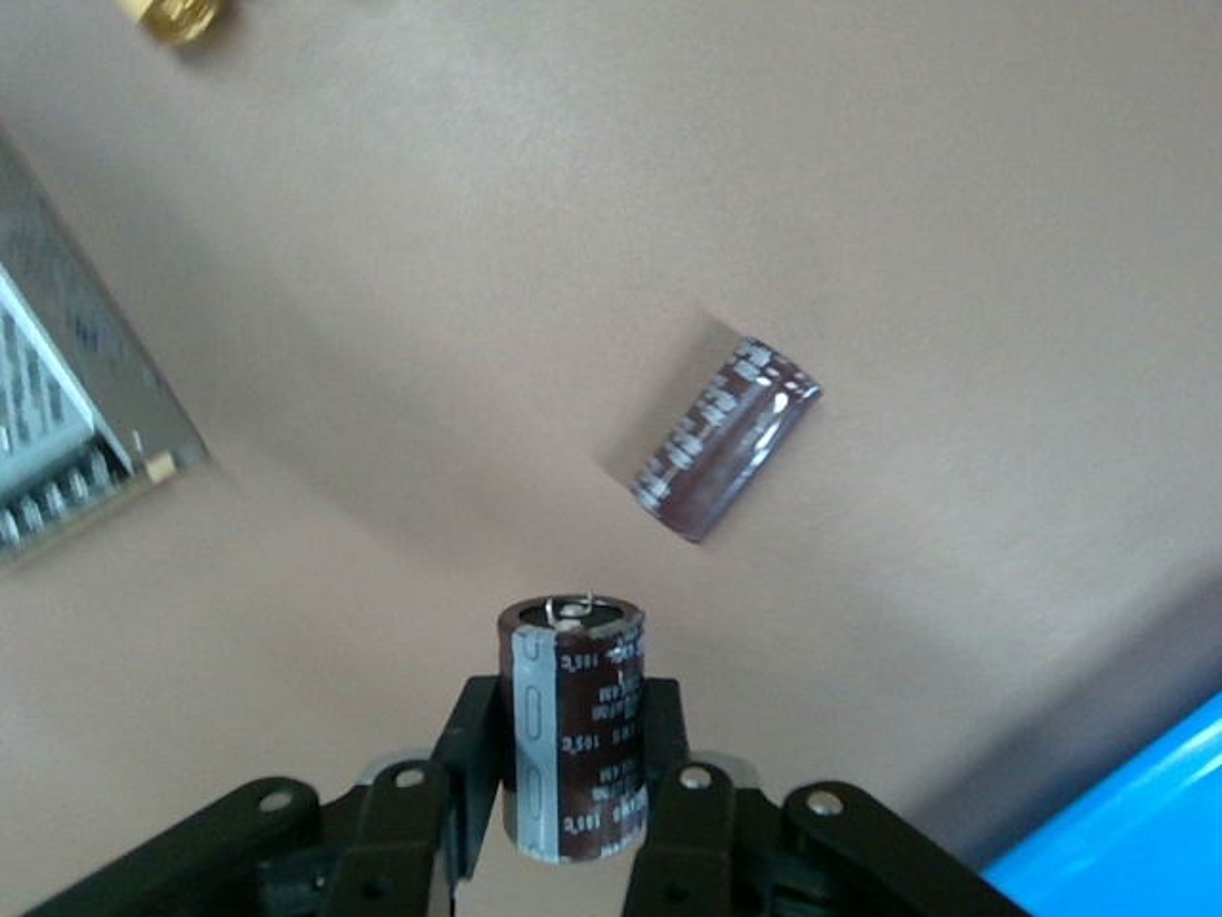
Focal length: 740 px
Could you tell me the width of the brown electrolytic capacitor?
Approximately 2.6 cm
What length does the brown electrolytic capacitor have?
Approximately 5.2 cm
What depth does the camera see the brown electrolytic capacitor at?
Approximately 13.8 cm
